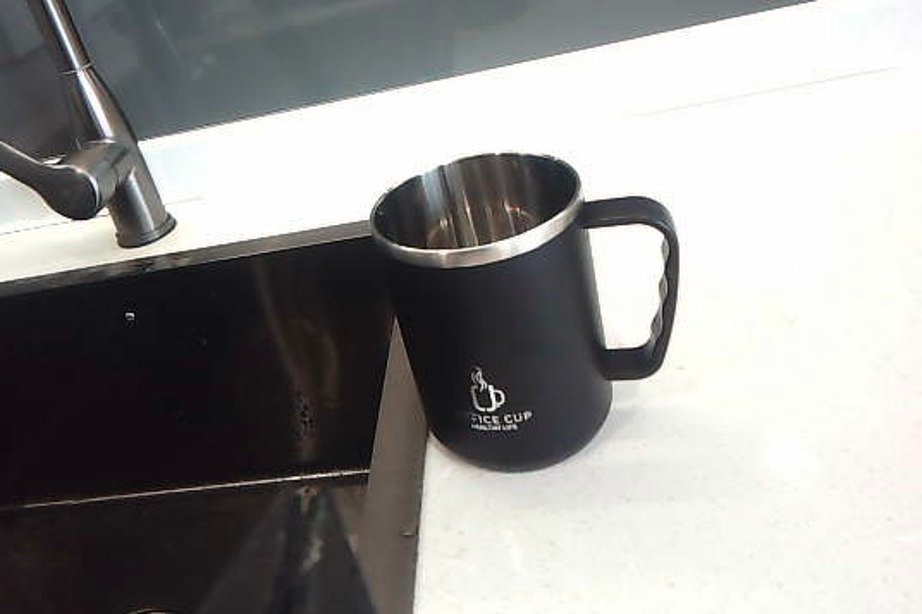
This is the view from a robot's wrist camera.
Input: Suppose the mug doesn't move. Would the lever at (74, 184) have to travel farther from the camera or closer to the camera to reach it?
Output: closer
Input: Quick one: the mug narrower than 300 mm?
Output: Yes.
Input: As the image shows it, is the mug left or right of the basin at (136, 442)?
Output: right
Input: Would a person carrying the tall slim brushed-steel faucet over to the mug have to move it toward the right or the left side of the photo?
Output: right
Input: The tall slim brushed-steel faucet is where the mug needs to go. Does it have to move closer to the camera or farther from the camera?
Output: farther
Input: Which is it in the photo: is the mug up or down from the basin at (136, 442)?
Output: up
